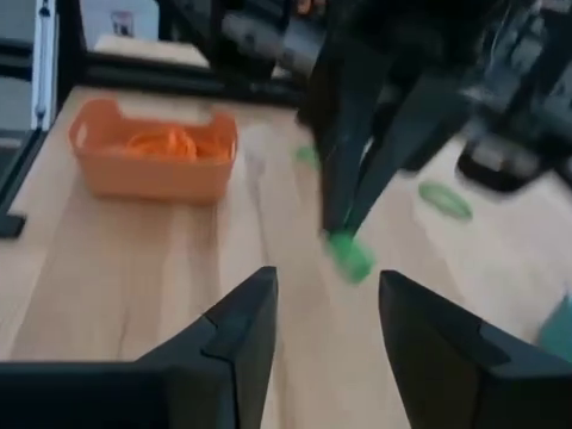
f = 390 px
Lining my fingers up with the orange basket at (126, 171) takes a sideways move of 162 millimetres left.
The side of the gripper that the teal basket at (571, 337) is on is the right.
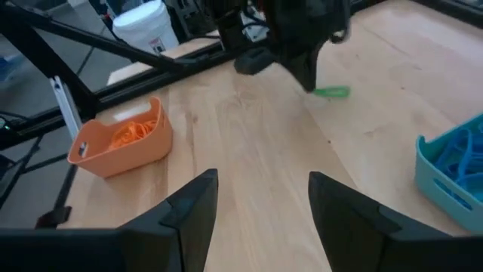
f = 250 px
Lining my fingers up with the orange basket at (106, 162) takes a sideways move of 216 millimetres left.
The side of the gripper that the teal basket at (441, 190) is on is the right.
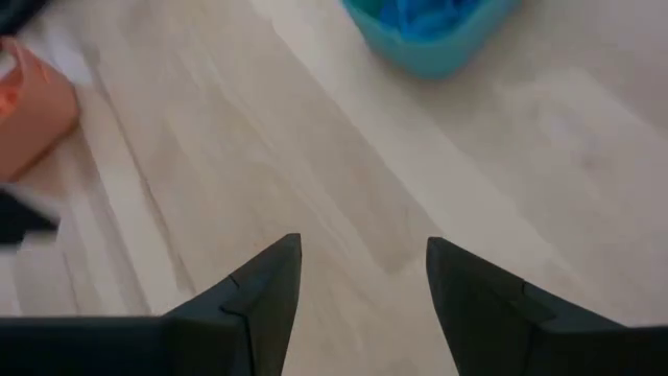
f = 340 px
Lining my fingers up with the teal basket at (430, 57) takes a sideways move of 51 millimetres right.
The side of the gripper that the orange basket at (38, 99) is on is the left.
